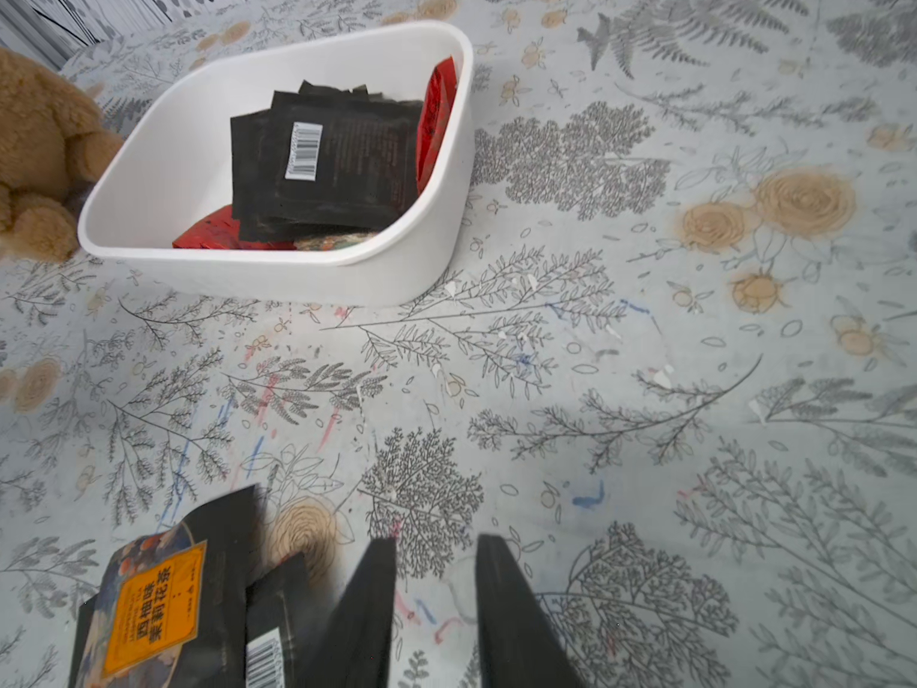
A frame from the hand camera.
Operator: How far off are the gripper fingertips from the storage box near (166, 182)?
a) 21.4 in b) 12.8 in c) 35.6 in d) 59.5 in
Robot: b
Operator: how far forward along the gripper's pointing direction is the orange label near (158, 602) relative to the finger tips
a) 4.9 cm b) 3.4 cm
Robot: a
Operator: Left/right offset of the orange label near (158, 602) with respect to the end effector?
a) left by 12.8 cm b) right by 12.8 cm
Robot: a
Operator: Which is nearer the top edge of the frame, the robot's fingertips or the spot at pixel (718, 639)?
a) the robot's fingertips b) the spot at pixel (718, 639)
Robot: a
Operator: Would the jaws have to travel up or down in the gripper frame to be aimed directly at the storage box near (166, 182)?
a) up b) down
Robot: a
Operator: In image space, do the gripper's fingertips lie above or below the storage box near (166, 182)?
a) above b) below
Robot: b
